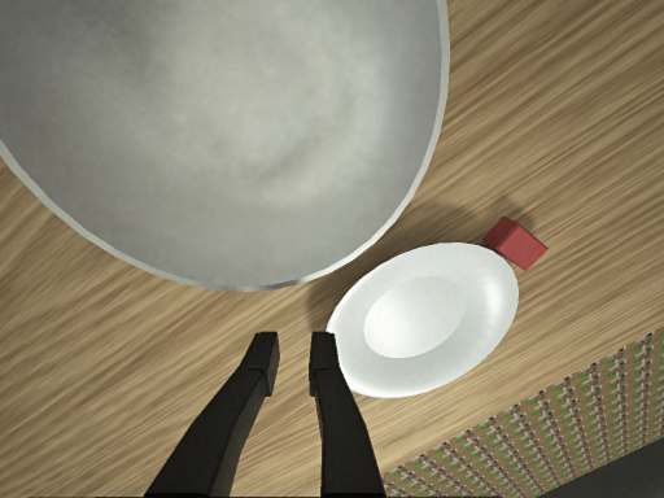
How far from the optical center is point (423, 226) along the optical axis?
0.539 ft

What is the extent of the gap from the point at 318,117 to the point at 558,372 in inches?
13.98

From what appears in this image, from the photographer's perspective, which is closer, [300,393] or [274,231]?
[274,231]

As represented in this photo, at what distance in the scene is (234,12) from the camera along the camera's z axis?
100mm

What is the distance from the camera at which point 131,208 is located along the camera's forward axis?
10.8cm

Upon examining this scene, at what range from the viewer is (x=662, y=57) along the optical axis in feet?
0.46

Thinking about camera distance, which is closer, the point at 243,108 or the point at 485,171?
the point at 243,108

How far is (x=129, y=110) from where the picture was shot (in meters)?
0.10

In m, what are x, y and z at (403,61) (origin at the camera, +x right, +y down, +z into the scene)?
(0.028, -0.072, 0.100)

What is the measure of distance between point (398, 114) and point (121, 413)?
10.62 inches

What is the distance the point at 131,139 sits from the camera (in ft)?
0.35

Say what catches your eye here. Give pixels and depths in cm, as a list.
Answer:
- bowl (225, 127): 11.7 cm
- plate (423, 319): 19.8 cm
- block (515, 243): 16.5 cm

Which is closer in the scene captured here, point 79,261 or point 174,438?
point 79,261

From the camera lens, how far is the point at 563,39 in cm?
12.8

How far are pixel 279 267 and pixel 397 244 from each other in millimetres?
80

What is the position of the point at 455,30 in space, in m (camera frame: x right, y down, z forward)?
(0.056, -0.099, 0.119)

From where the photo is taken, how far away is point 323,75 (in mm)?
114

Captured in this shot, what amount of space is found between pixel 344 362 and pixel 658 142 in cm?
25.1
